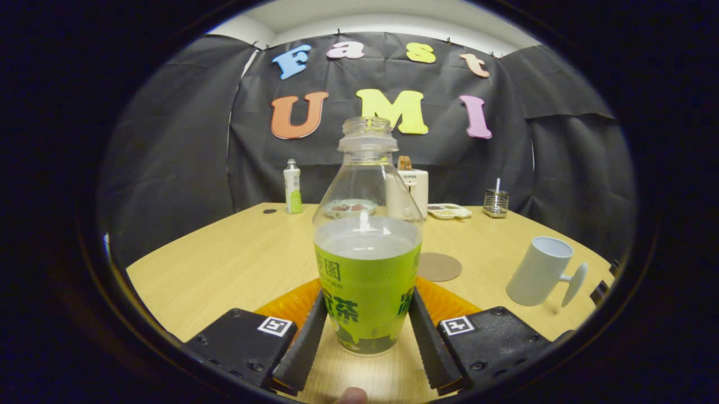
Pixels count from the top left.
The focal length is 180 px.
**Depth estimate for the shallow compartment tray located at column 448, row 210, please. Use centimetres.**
59 cm

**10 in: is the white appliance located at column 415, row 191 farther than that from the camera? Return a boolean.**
True

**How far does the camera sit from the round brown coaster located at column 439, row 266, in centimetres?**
27 cm

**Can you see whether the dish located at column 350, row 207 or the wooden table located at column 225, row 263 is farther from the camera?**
The wooden table

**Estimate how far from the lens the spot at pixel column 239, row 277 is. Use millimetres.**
206 mm

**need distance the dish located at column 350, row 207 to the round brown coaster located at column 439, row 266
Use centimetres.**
25 cm

